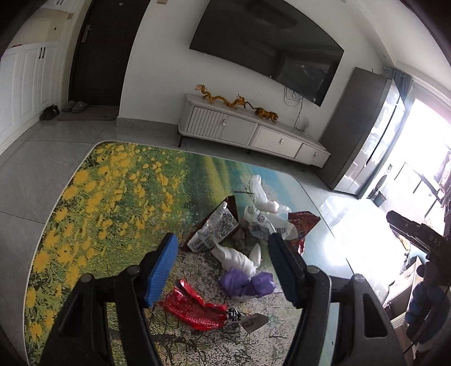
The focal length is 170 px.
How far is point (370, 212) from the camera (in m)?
2.071
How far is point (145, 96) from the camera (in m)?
1.256
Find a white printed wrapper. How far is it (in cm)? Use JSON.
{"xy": [221, 223], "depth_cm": 24.0}
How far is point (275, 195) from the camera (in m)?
0.404
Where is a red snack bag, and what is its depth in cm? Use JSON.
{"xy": [304, 220], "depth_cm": 27.4}
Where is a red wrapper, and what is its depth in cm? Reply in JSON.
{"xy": [183, 303], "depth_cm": 14.9}
